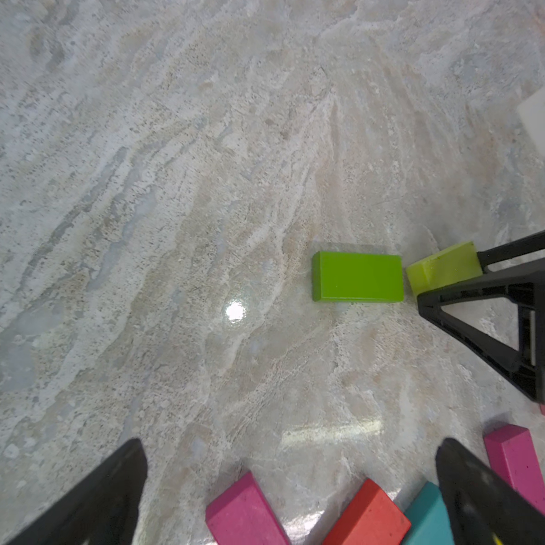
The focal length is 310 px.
(1) The lime-yellow block at column 443, row 269 — how far ahead of the fingertips along the approach axis?
Solution: Approximately 12.8cm.
(2) How far am I from the green block at column 357, row 275, measured at the fingertips?
Solution: Approximately 12.1cm.
(3) Left or right of the claw is the lime-yellow block at column 443, row 269?
Solution: Right.
